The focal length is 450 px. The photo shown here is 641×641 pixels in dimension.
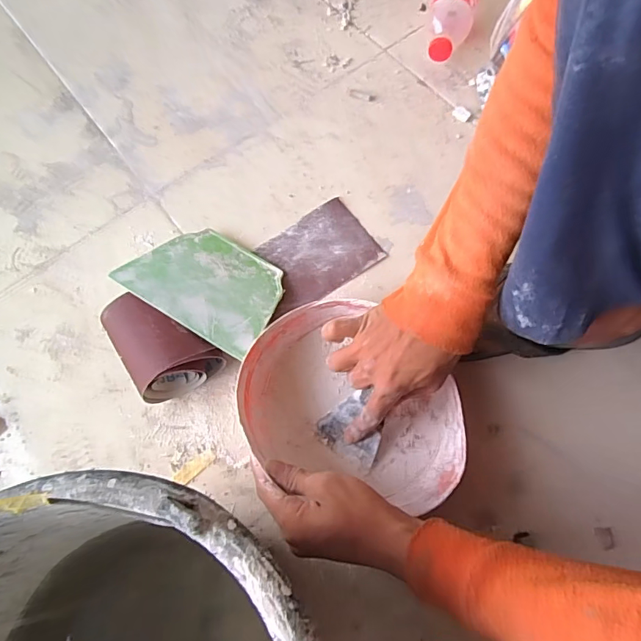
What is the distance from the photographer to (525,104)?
308 mm

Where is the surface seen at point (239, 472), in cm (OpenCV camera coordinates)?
(-8.3, 15.6, 45.7)

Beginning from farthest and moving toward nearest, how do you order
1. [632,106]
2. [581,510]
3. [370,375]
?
[581,510] > [370,375] > [632,106]

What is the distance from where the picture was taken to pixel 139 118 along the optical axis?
0.626 meters

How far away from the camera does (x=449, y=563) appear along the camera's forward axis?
11.55 inches

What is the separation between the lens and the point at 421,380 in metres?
0.381

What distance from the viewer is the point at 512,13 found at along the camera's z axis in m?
0.586

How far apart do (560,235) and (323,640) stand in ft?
1.306

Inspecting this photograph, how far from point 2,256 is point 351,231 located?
434 mm

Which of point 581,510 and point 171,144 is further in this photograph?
point 171,144

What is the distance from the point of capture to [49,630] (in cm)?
35.7

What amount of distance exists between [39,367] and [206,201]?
0.910 ft

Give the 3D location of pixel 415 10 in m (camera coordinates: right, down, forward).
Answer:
(0.147, -0.479, 0.688)

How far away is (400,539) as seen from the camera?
12.79 inches

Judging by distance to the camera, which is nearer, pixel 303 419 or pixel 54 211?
pixel 303 419

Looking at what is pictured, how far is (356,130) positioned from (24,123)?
1.541 feet

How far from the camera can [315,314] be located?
47.1cm

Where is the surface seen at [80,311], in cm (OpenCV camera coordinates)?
(-28.4, -1.0, 52.6)

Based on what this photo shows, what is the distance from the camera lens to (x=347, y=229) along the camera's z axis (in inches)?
21.43

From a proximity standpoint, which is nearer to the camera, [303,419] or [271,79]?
[303,419]

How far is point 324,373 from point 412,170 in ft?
0.963

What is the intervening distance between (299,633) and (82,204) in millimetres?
562

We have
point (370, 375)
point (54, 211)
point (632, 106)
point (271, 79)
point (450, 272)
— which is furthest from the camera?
point (271, 79)
